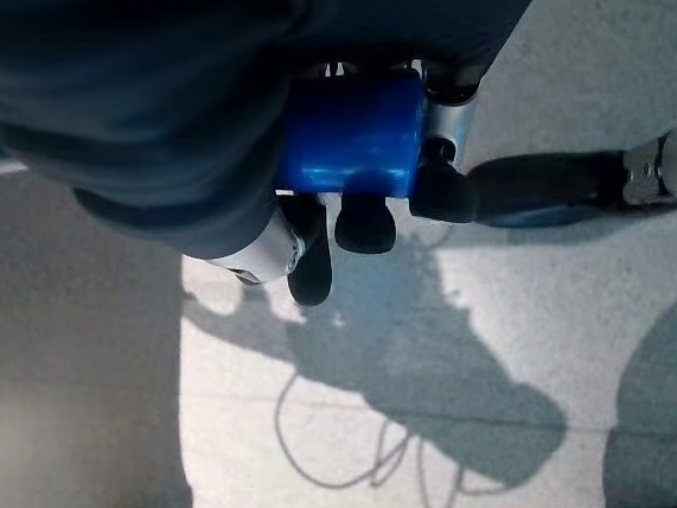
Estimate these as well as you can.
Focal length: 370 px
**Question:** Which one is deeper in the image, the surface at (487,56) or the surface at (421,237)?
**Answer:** surface at (421,237)

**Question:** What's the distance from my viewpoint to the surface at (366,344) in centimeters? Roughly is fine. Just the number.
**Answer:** 44

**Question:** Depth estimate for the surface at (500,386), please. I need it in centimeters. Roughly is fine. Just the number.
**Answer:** 43

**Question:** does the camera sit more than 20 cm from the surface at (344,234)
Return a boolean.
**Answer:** false

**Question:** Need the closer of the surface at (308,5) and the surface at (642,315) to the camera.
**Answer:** surface at (308,5)

